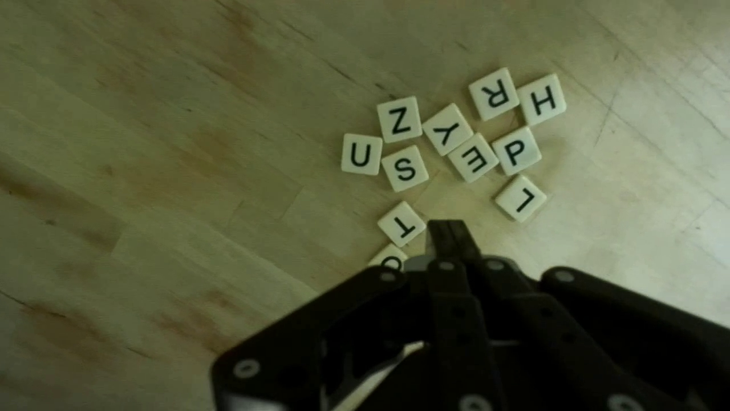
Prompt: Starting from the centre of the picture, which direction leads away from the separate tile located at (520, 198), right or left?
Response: left

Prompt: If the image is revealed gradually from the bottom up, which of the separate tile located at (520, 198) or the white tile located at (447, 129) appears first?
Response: the separate tile

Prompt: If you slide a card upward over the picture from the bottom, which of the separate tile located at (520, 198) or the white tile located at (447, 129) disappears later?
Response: the white tile

